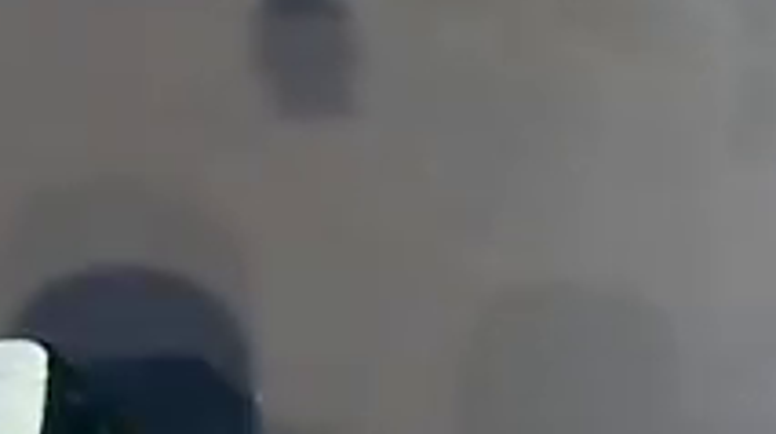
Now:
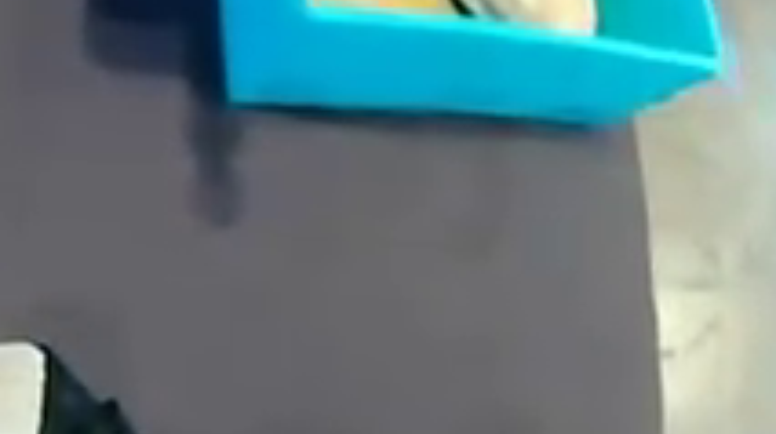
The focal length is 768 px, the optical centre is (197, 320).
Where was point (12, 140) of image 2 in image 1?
out of view
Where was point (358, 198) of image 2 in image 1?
[575, 56]
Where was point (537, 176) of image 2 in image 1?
out of view
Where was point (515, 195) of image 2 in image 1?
out of view
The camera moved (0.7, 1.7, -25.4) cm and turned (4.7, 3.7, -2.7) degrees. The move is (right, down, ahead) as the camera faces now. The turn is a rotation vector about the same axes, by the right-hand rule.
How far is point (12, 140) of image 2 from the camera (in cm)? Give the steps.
In image 1: out of view, so can't triangulate
Depth ≈ 44.6 cm
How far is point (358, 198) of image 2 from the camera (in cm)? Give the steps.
In image 1: (575, 56)
Lens distortion: too large to triangulate
Depth ≈ 48.2 cm
